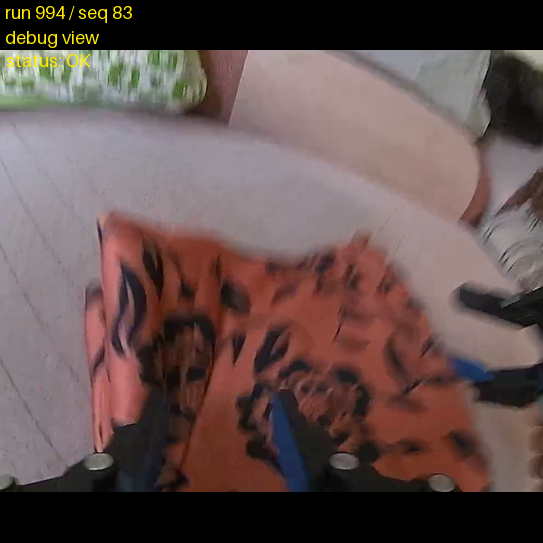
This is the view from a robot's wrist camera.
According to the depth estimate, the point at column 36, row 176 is 0.255 metres from the camera.
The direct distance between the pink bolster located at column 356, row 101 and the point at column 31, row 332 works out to 0.652 metres.
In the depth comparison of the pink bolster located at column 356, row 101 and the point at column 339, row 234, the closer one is the point at column 339, row 234.
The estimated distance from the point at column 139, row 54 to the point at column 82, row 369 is 0.418 metres.
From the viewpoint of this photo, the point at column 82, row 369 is 0.153 metres away.
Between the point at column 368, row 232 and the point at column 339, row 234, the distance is 0.064 metres.
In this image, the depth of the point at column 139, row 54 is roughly 0.364 metres.
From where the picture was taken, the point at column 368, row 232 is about 0.428 metres away.
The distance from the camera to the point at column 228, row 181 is 0.376 metres.
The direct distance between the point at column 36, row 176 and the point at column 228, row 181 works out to 0.209 metres.
